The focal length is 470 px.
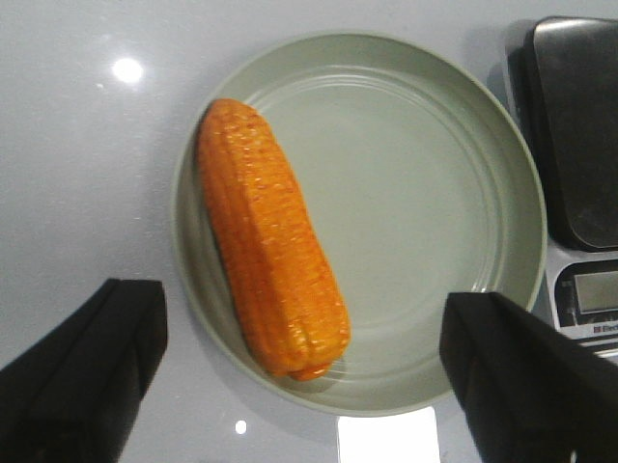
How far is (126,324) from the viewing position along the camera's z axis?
0.292ft

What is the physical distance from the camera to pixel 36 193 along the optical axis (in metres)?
0.233

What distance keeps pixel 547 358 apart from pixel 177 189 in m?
0.181

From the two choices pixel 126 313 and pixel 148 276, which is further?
pixel 148 276

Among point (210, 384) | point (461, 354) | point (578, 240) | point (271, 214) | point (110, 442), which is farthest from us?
point (578, 240)

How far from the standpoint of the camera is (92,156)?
24.2 centimetres

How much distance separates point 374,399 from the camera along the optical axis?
228 mm

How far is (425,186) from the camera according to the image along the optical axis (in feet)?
0.897

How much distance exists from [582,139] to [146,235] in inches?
9.50

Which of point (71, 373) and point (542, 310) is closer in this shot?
point (71, 373)

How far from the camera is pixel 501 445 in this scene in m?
0.076

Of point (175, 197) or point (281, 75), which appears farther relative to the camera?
point (281, 75)

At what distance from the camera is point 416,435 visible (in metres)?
0.247

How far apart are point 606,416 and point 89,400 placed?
75 millimetres

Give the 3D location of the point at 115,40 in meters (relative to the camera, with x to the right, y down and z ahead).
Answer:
(-0.105, -0.092, 0.259)

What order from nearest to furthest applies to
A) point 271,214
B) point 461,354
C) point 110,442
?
point 110,442
point 461,354
point 271,214

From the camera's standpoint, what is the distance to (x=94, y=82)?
25.1cm

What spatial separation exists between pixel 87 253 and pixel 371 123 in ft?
0.543

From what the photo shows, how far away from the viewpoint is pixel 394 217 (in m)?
0.266

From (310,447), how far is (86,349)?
7.21 inches

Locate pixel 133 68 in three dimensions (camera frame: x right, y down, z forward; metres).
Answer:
(-0.095, -0.077, 0.257)

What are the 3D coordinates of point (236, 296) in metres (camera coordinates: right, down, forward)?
(-0.033, 0.039, 0.213)
